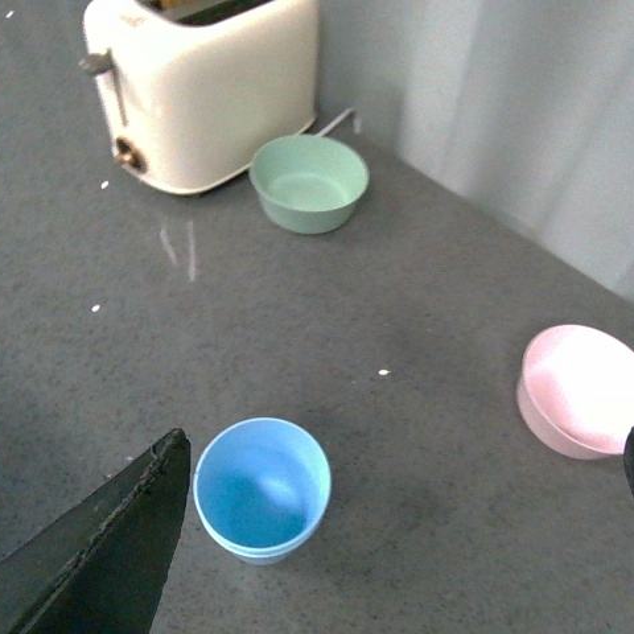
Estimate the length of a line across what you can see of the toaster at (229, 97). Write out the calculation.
True size: about 23.3 cm
Edge pixels: (99, 97), (315, 97)
Size in the image = 315 - 99 = 216 px
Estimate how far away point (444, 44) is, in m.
0.533
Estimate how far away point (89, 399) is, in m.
0.412
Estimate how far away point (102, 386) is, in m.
0.421
